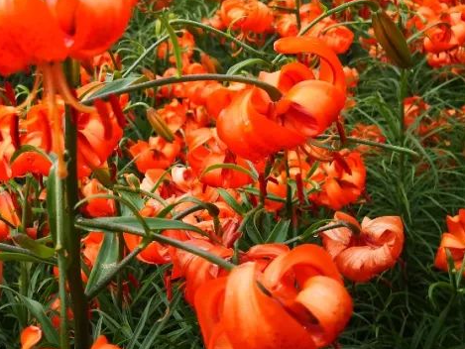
**What's the depth of the orange lily flower at <45, 16> in this frame, in millimetres? Digits only.**
339

